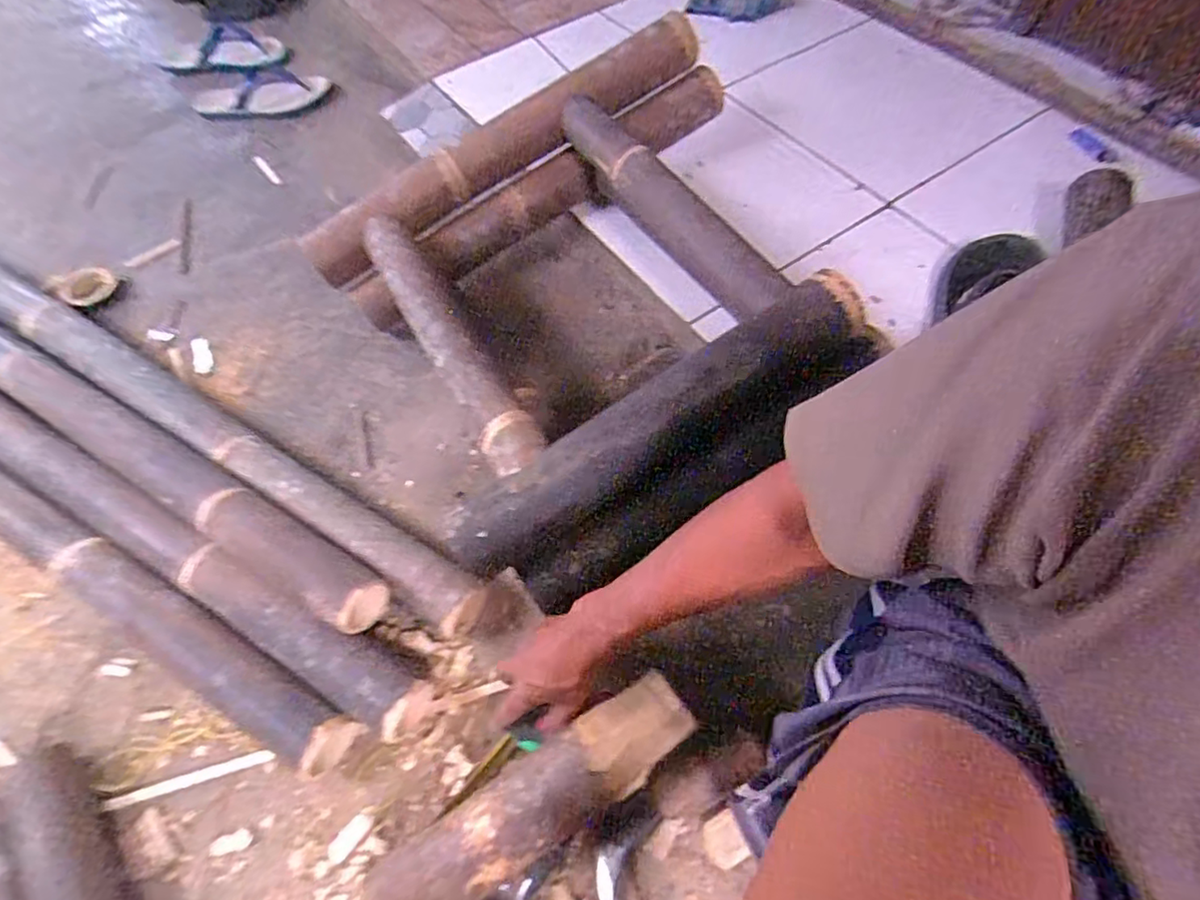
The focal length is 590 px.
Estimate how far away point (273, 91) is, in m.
1.171
